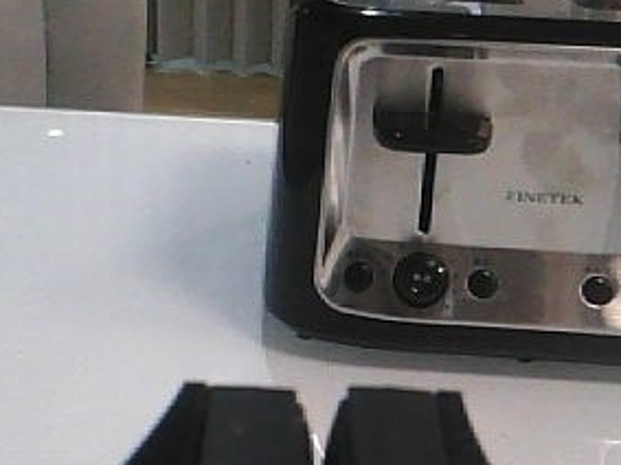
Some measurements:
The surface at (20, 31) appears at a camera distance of 158.4 centimetres.
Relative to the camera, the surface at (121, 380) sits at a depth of 51.3 centimetres.
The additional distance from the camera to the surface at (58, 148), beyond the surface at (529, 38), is 35.7 centimetres.
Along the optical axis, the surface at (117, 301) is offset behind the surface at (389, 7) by 10.1 centimetres.
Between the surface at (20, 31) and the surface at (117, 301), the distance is 109.5 centimetres.
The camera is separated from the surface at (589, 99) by 48.7 centimetres.
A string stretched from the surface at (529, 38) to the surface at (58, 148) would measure 46.2 centimetres.
